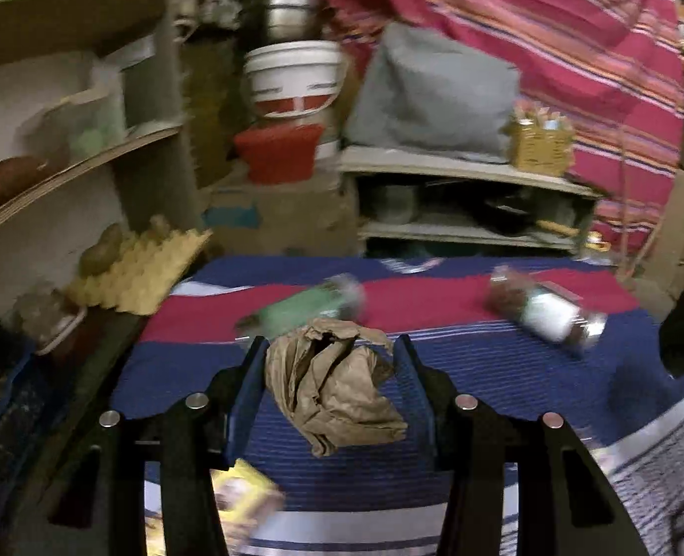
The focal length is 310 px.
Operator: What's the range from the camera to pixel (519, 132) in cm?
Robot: Maybe 64.5 cm.
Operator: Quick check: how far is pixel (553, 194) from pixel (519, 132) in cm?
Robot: approx 24.6 cm
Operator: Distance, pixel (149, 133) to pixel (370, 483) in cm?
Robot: approx 64.2 cm
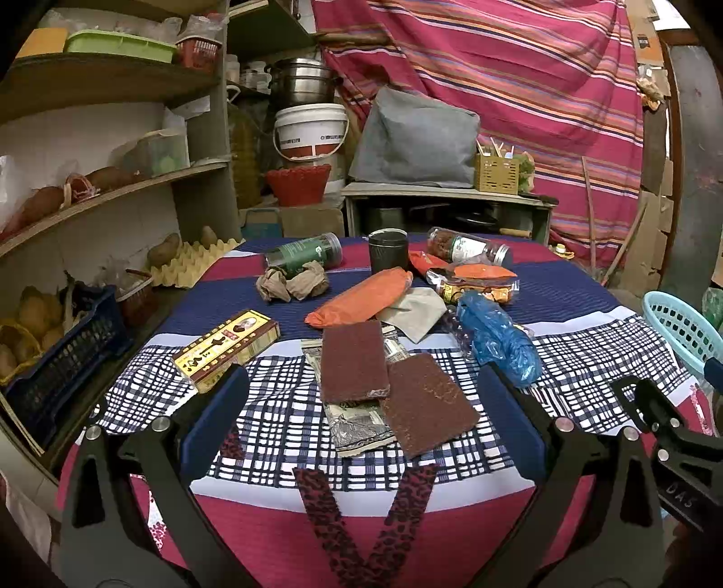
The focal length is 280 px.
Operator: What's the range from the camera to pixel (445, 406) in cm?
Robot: Maybe 19.4 cm.
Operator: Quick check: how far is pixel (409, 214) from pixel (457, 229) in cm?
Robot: approx 20.0 cm
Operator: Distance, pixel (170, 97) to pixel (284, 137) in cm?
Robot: approx 49.8 cm
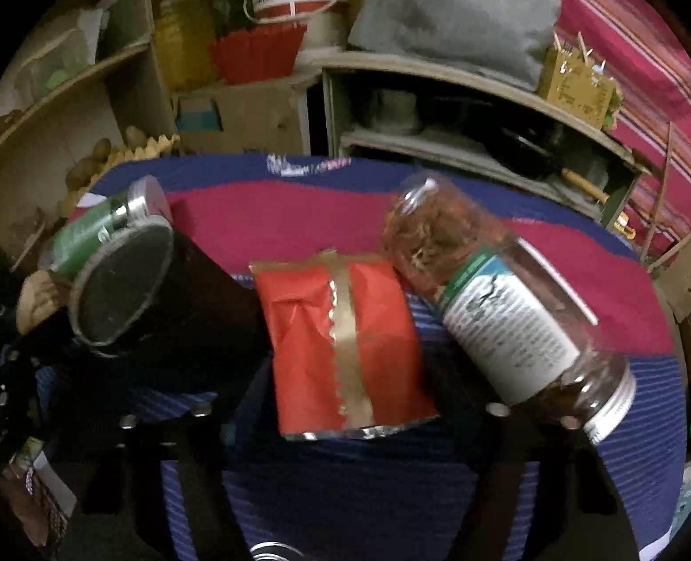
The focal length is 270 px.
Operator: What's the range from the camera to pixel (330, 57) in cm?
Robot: Maybe 43.0 cm.
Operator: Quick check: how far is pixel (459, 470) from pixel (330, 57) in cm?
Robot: approx 65.5 cm
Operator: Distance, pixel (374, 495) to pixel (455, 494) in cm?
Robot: approx 3.7 cm
